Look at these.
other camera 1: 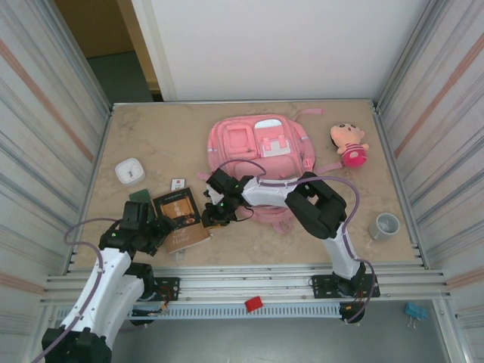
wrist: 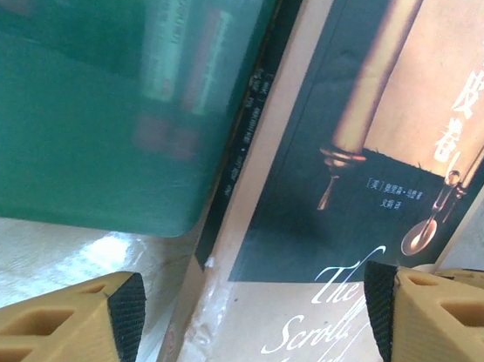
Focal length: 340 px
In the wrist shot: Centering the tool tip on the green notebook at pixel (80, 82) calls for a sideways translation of 1.4in to the left.
